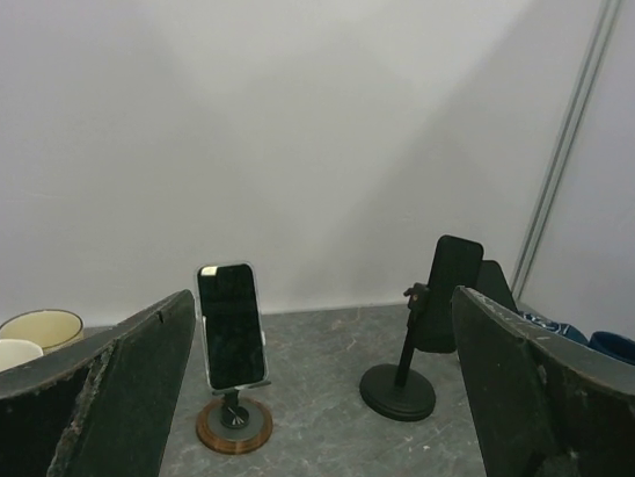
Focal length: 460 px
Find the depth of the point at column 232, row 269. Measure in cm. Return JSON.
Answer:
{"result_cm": 55.9}
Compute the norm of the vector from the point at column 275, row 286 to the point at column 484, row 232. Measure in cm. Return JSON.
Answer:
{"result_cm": 49.2}
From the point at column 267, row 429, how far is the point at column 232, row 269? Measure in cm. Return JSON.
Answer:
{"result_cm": 20.2}
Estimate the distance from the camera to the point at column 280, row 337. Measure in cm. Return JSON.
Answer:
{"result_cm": 76.4}
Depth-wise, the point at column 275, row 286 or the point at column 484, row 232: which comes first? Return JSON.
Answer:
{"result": "point at column 275, row 286"}
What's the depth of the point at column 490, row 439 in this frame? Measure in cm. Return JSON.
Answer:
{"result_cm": 11.2}
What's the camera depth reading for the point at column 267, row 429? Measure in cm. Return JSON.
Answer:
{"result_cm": 55.7}
